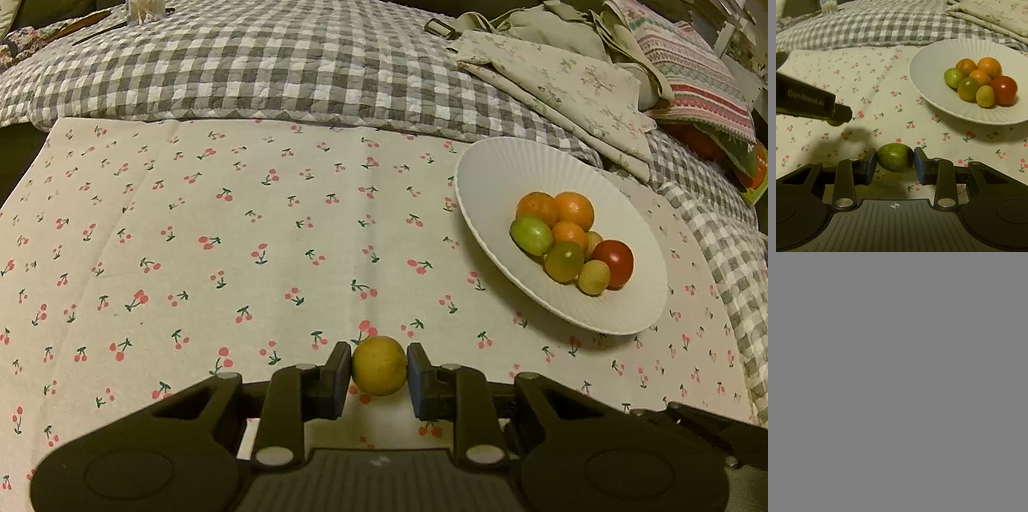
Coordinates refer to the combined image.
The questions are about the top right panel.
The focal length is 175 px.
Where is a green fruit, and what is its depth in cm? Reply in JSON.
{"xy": [894, 157], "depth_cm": 12.8}
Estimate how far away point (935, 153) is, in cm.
18.6
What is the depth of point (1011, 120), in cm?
15.3
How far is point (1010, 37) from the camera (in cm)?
30.0
